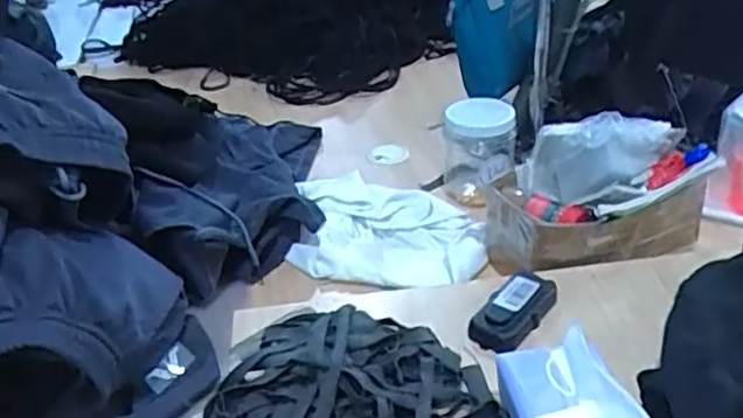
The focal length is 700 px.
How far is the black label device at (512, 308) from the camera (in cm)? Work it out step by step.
Edges: (542, 278), (481, 348)
Real size ≈ 9.1 cm
Size in pixels = √((542 - 481)² + (348 - 278)²) = 93 px
Distance = focal length × real size / size in pixels = 700 × 9.1 / 93 = 68.5 cm
